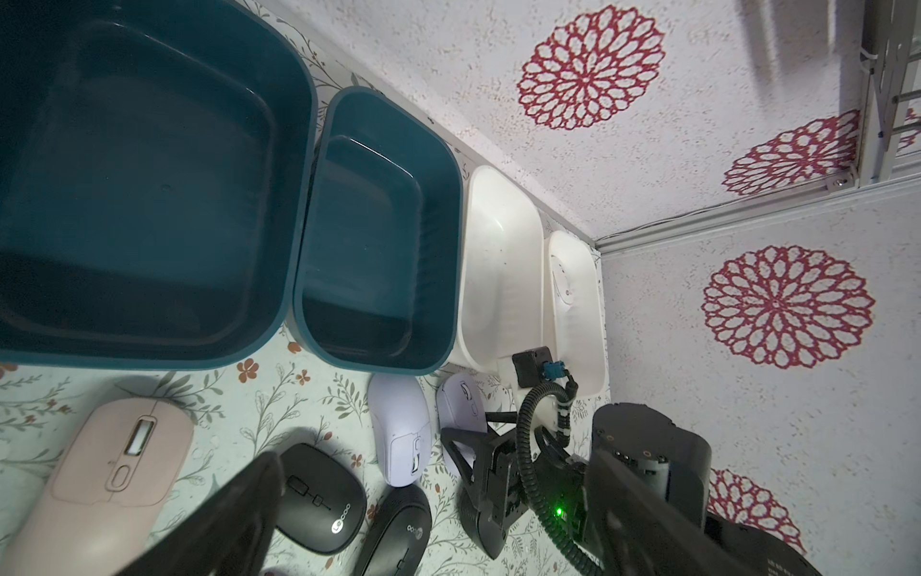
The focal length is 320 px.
For moving the teal plastic bin at (379, 267) to the white mouse at (398, 406), state the direction in the image: up or down.
Down

Is the gripper situated to the left of the black mouse at (398, 534)? (yes/no)
No

Judging by the photo, is the teal plastic bin at (379, 267) left of the gripper fingertips or right of them?
Left

Which lateral direction should the end effector move to line up with the white mouse at (398, 406)?
Left

Should the gripper go down or up in the frame to widen its gap from the black mice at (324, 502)?
Up

Does shifting the gripper rightward move it away from the black mice? (yes/no)
Yes

